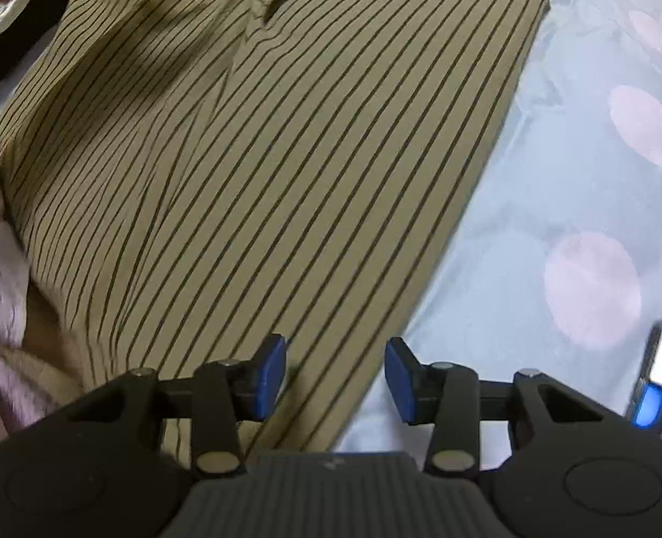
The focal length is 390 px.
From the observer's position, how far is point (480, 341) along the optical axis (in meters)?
0.199

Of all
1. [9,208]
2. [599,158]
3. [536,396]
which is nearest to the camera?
[536,396]

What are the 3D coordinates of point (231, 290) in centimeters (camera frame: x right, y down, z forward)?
(-5.4, 1.2, 21.5)

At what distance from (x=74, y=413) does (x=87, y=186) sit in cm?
24.0

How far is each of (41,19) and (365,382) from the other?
0.556m

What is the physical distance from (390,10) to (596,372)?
0.284 m

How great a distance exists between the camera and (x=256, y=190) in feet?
0.747

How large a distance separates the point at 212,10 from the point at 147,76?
84mm

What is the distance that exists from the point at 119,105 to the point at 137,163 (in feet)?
0.234

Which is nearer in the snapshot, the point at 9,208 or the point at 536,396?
the point at 536,396

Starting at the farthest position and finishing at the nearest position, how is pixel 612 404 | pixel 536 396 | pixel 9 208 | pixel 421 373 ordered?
pixel 9 208
pixel 612 404
pixel 421 373
pixel 536 396

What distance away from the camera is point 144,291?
0.220 metres

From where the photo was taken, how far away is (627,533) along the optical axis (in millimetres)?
34

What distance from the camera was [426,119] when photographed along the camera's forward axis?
22.5 centimetres

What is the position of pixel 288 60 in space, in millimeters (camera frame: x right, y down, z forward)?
(-30, -144, 250)

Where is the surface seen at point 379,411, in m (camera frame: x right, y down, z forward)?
(0.025, 0.074, 0.198)

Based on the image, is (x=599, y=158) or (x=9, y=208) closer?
(x=599, y=158)

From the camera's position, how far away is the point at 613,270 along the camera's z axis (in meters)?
0.197

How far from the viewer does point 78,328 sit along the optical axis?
0.740 ft

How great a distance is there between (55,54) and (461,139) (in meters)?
0.397

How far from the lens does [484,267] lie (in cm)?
20.7

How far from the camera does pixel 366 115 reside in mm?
231
